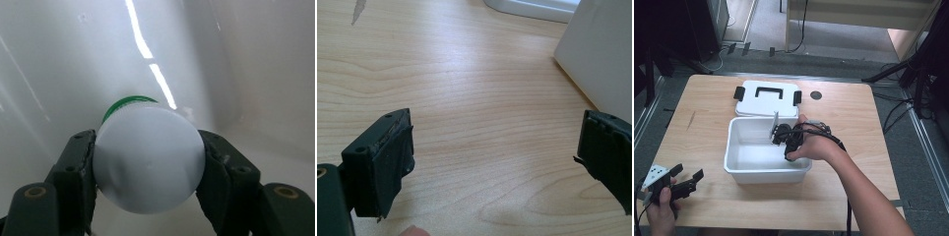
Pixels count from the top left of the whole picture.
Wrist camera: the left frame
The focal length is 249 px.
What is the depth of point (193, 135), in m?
0.086
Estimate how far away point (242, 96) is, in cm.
16.8
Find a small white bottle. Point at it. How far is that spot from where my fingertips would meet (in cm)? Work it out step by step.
Where the fingertips would meet: at (144, 150), depth: about 11.2 cm
Small white bottle: at (146, 159), depth: about 8.6 cm
Ahead = object depth - fingertip depth = 8.6 - 11.2 = -2.6 cm
Right of the fingertips: about -0.1 cm
Down from the fingertips: about 0.1 cm
Distance = sqrt(ahead^2 + right^2 + down^2) = sqrt((-2.6)^2 + (-0.1)^2 + 0.1^2) = 2.6 cm
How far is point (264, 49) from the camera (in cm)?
16.1
